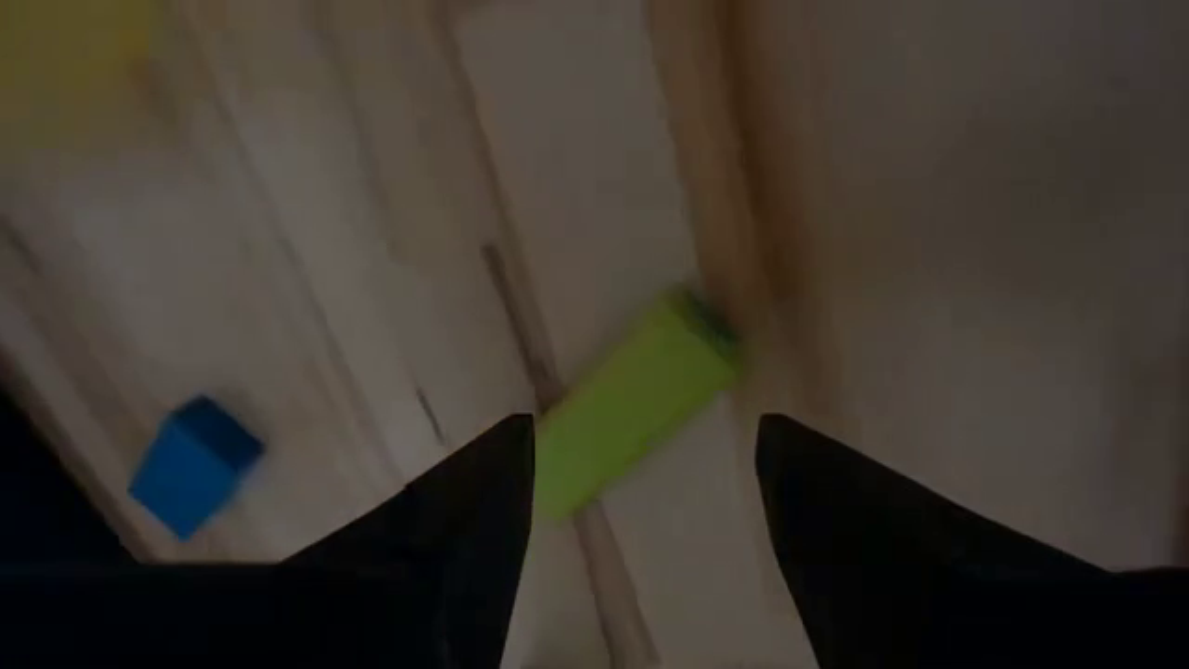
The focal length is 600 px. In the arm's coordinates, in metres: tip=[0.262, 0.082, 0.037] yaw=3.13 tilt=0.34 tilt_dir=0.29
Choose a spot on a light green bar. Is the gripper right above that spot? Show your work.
Light green bar: pixel (632, 398)
Going straight down, the gripper lands at: (684, 375)
Gap right in the image ≈ -0.011 m
Gap up in the image ≈ -0.008 m
Image right, in the arm's axes = (cos(yaw), sin(yaw)) = (cos(3.13), sin(3.13)) = (-1.000, 0.012)
Image up, in the arm's axes = (-sin(yaw), cos(yaw)) = (-0.012, -1.000)
Move = gap right * image right + gap up * image up = -0.011 * (-1.000, 0.012) + (-0.008) * (-0.012, -1.000) = (0.011, 0.008) m
Goal = tip + move = (0.262, 0.082) + (0.011, 0.008) = (0.273, 0.090) m
Length of the move = sqrt(0.011^2 + 0.008^2) = 0.014 m
Lined up (within 0.02 m)? 0.014 < 0.02, so yes
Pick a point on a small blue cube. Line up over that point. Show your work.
Small blue cube: pixel (192, 467)
Going straight down, the gripper lands at: (684, 375)
Gap right in the image ≈ -0.165 m
Gap up in the image ≈ -0.063 m
Image right, in the arm's axes = (cos(yaw), sin(yaw)) = (cos(3.13), sin(3.13)) = (-1.000, 0.012)
Image up, in the arm's axes = (-sin(yaw), cos(yaw)) = (-0.012, -1.000)
Move = gap right * image right + gap up * image up = -0.165 * (-1.000, 0.012) + (-0.063) * (-0.012, -1.000) = (0.166, 0.061) m
Goal = tip + move = (0.262, 0.082) + (0.166, 0.061) = (0.428, 0.143) m
Length of the move = sqrt(0.166^2 + 0.061^2) = 0.177 m
Lined up already (within 0.02 m)? 0.177 >= 0.02, so no
